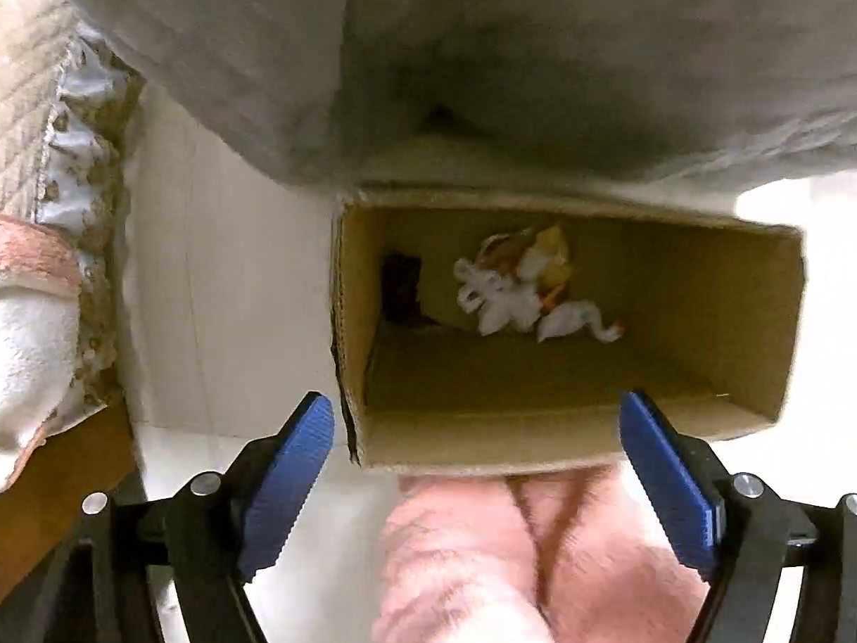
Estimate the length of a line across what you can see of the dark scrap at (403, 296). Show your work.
Actual size ≈ 10.7 cm
Endpoints: (392, 251), (411, 327)
Size in pixels = sqrt((411 - 392)^2 + (327 - 251)^2) = 78 px
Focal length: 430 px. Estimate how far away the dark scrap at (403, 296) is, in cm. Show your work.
Depth = focal length * actual size / size in pixels = 430 * 10.7 / 78 = 59.0 cm
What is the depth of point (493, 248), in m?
0.580
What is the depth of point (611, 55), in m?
0.233
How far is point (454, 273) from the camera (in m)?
0.580
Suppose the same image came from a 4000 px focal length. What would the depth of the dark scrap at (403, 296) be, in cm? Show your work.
Depth = focal length * actual size / size in pixels = 4000 * 10.7 / 78 = 548.7 cm
